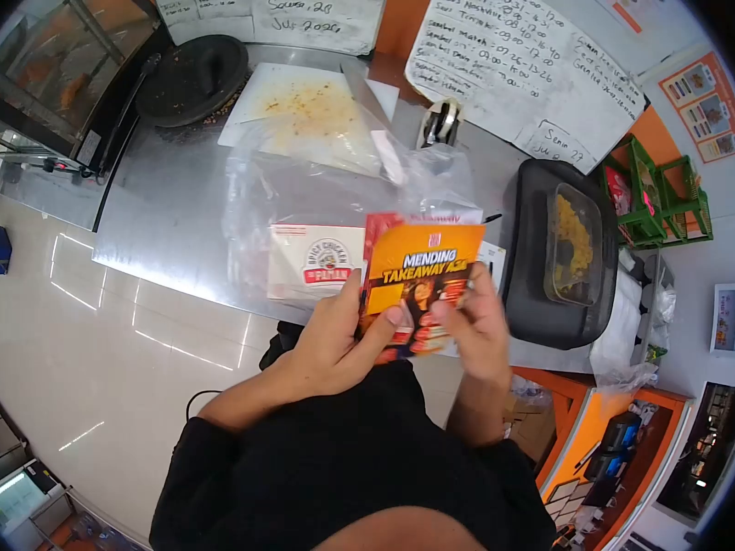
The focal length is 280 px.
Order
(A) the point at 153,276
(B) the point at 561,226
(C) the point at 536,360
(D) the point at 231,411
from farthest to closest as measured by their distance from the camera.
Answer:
(C) the point at 536,360 → (B) the point at 561,226 → (A) the point at 153,276 → (D) the point at 231,411

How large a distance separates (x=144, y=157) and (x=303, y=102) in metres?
0.399

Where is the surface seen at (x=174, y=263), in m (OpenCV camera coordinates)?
(-0.383, -0.026, 0.468)

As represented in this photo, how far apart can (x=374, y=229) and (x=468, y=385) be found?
0.249 meters

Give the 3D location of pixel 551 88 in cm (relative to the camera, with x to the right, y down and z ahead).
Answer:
(43.1, -42.6, 43.4)

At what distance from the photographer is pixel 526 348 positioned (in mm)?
841

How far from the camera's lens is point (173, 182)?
1.560 ft

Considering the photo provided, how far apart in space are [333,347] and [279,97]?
55.2cm

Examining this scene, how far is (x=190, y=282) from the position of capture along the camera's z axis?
46.7cm

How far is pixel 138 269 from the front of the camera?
442mm

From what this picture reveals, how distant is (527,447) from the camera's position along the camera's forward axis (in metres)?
1.141

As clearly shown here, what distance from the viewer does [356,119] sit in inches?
20.79

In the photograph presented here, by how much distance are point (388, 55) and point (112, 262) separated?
843mm

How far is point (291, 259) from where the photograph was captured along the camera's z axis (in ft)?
1.274

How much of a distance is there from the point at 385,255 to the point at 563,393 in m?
0.951

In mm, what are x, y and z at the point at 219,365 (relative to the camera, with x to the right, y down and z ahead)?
(-773, 478, 1283)

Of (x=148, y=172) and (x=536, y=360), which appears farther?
(x=536, y=360)

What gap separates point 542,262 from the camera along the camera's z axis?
0.582m

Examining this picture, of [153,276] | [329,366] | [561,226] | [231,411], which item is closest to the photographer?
[329,366]

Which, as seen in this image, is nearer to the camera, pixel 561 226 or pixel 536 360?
pixel 561 226

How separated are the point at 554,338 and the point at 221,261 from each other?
0.806 meters

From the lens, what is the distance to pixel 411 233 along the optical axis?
0.205 m
